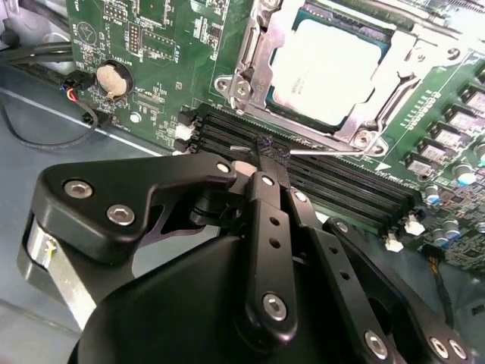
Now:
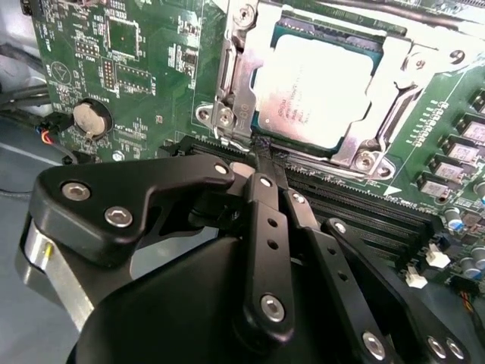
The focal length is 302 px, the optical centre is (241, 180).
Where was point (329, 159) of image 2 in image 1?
[331, 135]
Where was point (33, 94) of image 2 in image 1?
[54, 50]
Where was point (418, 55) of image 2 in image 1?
[421, 50]
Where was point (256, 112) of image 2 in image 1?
[272, 87]
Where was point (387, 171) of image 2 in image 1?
[381, 149]
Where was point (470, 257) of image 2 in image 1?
[441, 228]
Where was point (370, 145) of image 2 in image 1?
[369, 126]
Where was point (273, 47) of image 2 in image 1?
[295, 30]
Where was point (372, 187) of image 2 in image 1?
[366, 162]
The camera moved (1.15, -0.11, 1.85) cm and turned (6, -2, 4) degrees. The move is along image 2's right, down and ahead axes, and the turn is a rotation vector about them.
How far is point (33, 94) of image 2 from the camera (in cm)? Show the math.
In image 1: (54, 50)
Lens distortion: small
Without the rotation = (54, 50) rotated by (-6, 2, -4) degrees = (68, 100)
Shift in x = 68 - 33 = 35 px
Pixels from centre = 68 - 241 = -173 px
Depth = (focal length * move right - pixels from centre * move ahead) / shift = (302 * 1.15 - (-173) * 1.85) / 35 = (347.3 - (-320.05)) / 35 = 667.35 / 35 = 19.1 cm
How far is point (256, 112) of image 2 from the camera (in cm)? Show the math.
In image 1: (272, 87)
Lens distortion: small
Without the rotation = (272, 87) rotated by (-6, 2, -4) degrees = (276, 118)
Shift in x = 276 - 256 = 20 px
Pixels from centre = 276 - 241 = 35 px
Depth = (focal length * move right - pixels from centre * move ahead) / shift = (302 * 1.15 - 35 * 1.85) / 20 = (347.3 - 64.75) / 20 = 282.55 / 20 = 14.1 cm
